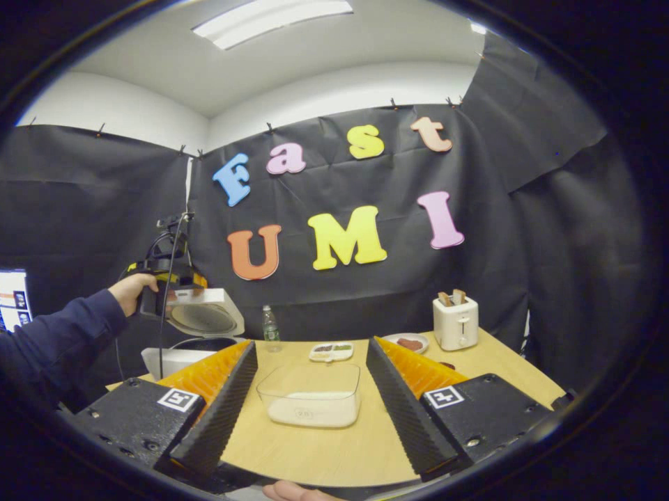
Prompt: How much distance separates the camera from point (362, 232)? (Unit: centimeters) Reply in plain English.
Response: From where the picture was taken, point (362, 232) is about 106.8 cm away.

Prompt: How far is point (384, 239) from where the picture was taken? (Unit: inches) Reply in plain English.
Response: From where the picture was taken, point (384, 239) is about 40.8 in away.

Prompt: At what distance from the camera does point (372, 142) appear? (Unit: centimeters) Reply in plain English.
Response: The z-distance from the camera to point (372, 142) is 112.8 cm.

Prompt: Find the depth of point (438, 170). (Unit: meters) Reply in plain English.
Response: From the lens, point (438, 170) is about 1.022 m away.

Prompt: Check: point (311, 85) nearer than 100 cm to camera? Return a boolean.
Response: false

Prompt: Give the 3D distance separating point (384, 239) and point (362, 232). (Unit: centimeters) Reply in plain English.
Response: The direct distance between point (384, 239) and point (362, 232) works out to 11.1 cm.

